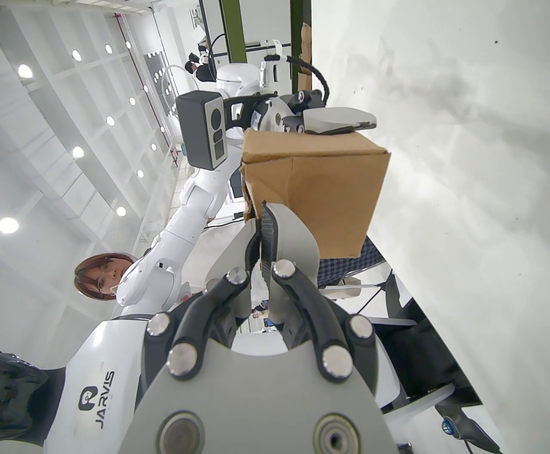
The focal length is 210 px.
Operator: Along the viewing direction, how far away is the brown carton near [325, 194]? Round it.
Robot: 14cm
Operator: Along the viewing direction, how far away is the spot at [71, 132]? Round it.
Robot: 372cm
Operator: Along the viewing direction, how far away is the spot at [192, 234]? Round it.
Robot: 51cm
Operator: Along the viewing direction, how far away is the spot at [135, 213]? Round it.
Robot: 497cm
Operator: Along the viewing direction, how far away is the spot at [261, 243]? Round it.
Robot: 12cm
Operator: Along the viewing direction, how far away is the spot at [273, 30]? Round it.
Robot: 117cm
